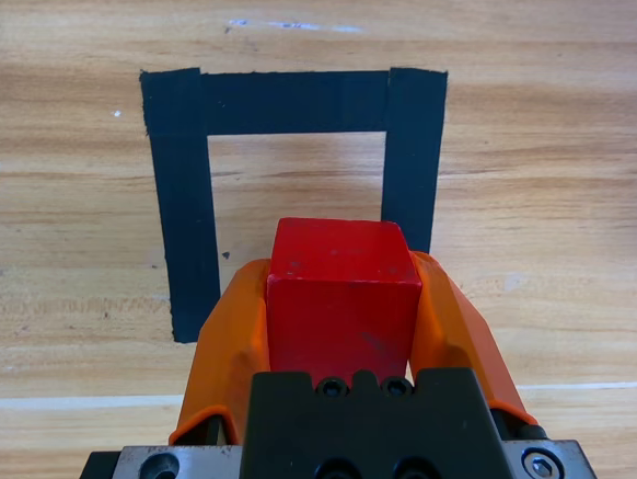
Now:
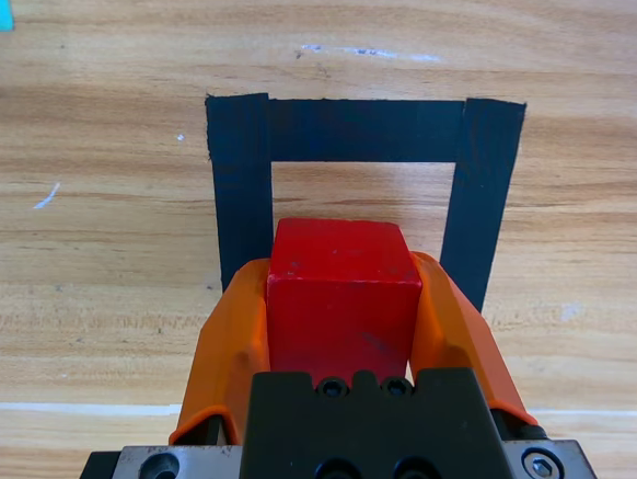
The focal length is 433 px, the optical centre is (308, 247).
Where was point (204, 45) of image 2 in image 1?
[135, 22]
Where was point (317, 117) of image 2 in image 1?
[249, 90]
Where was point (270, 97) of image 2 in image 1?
[202, 71]
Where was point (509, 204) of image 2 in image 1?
[442, 172]
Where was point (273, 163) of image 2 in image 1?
[209, 137]
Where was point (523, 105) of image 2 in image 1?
[445, 74]
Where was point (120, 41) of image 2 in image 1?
[55, 19]
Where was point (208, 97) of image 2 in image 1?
[142, 72]
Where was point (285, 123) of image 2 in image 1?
[218, 97]
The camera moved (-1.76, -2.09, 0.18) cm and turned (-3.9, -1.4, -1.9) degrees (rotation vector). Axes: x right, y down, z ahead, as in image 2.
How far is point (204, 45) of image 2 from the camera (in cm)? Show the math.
In image 1: (135, 22)
Lens distortion: small
Without the rotation = (135, 22) rotated by (3.9, 1.4, 1.9) degrees = (149, -20)
Shift in y = -20 - 45 = -65 px
Pixels from centre = -20 - 247 = -267 px
Depth = (focal length × move down - pixels from centre × move ahead) / shift = (433 × (-2.09) - (-267) × 0.18) / (-65) = (-904.97 - (-48.06)) / (-65) = -856.91 / (-65) = 13.2 cm
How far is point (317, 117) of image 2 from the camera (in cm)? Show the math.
In image 1: (249, 90)
Lens distortion: small
Without the rotation = (249, 90) rotated by (3.9, 1.4, 1.9) degrees = (264, 55)
Shift in y = 55 - 117 = -62 px
Pixels from centre = 55 - 247 = -192 px
Depth = (focal length × move down - pixels from centre × move ahead) / shift = (433 × (-2.09) - (-192) × 0.18) / (-62) = (-904.97 - (-34.56)) / (-62) = -870.41 / (-62) = 14.0 cm
